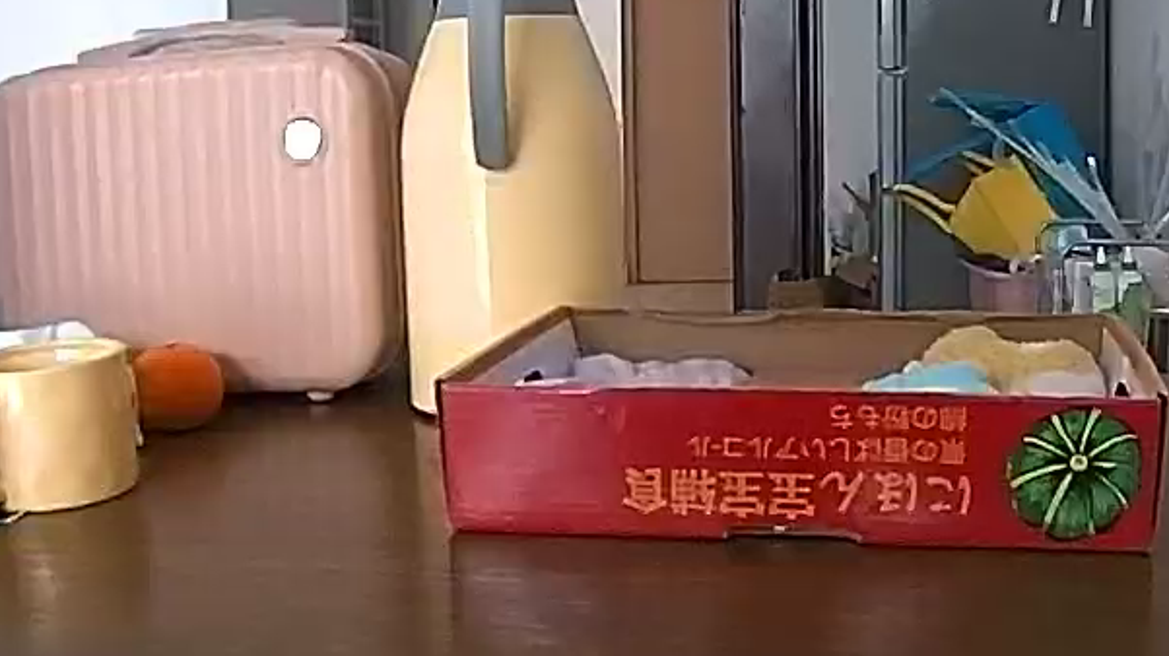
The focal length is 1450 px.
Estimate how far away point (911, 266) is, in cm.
346.9
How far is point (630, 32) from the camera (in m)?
5.387
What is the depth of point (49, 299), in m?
0.925
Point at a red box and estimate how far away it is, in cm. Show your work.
Location: (814, 455)
Endpoints: (439, 414), (1162, 436)
Size in pixels = √((1162 - 439)² + (436 - 414)²) = 723 px
Actual size ≈ 32.3 cm
Distance from the camera = focal length · actual size / size in pixels = 1450 · 32.3 / 723 = 64.8 cm
